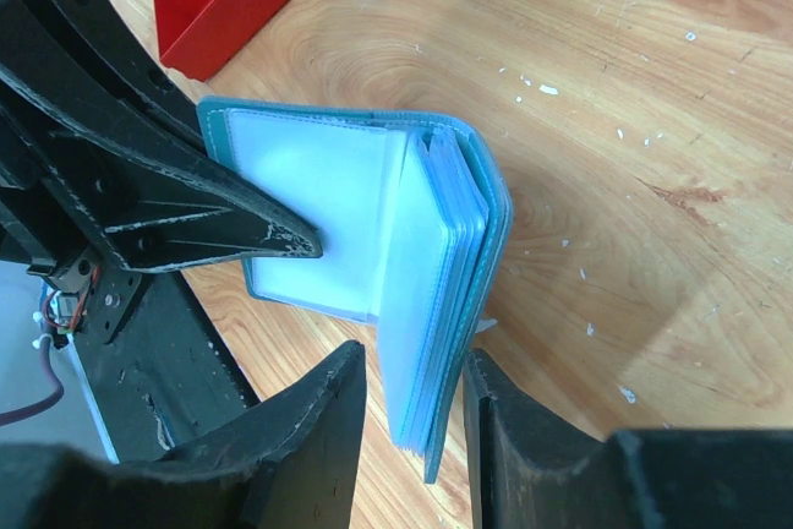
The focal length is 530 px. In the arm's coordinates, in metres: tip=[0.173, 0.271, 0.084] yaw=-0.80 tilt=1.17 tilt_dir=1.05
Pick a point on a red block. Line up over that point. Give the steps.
Red block: pixel (207, 27)
Going straight down, the gripper lands at: (416, 354)
Error right in the image ≈ -0.188 m
Error up in the image ≈ 0.217 m
Image right, in the arm's axes = (cos(yaw), sin(yaw)) = (cos(-0.80), sin(-0.80)) = (0.697, -0.717)
Image up, in the arm's axes = (-sin(yaw), cos(yaw)) = (0.717, 0.697)
Move = error right × image right + error up × image up = -0.188 × (0.697, -0.717) + 0.217 × (0.717, 0.697) = (0.025, 0.286) m
New position = tip + move = (0.173, 0.271) + (0.025, 0.286) = (0.198, 0.557) m
Distance to move = √(0.025² + 0.286²) = 0.287 m
Already lined up (within 0.02 m)? 0.287 ≥ 0.02, so no
